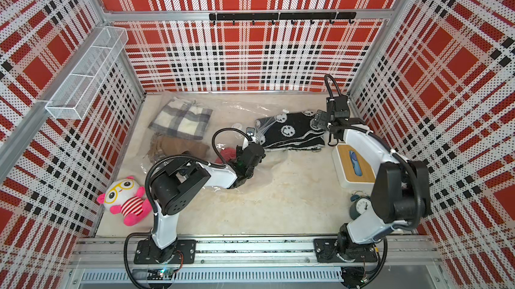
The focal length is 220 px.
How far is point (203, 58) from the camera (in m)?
1.113
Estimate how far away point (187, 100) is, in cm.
114.7
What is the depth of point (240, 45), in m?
1.060
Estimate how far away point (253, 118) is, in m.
1.083
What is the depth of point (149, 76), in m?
1.191
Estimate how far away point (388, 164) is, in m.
0.475
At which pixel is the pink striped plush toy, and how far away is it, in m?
(124, 196), 0.790 m
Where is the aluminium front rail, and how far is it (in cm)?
(396, 251), 76.5 cm
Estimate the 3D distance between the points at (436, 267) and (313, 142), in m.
0.555
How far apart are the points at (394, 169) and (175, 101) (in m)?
0.951
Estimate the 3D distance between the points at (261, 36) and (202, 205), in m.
0.776
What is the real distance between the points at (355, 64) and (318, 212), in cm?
75.8
